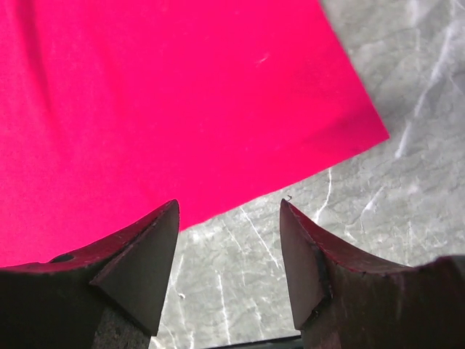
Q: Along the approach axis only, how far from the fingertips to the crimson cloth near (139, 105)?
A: 10.8 centimetres
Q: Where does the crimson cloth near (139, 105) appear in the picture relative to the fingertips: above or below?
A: above
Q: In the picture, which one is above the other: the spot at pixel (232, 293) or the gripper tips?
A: the gripper tips
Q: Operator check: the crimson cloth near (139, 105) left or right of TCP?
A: left
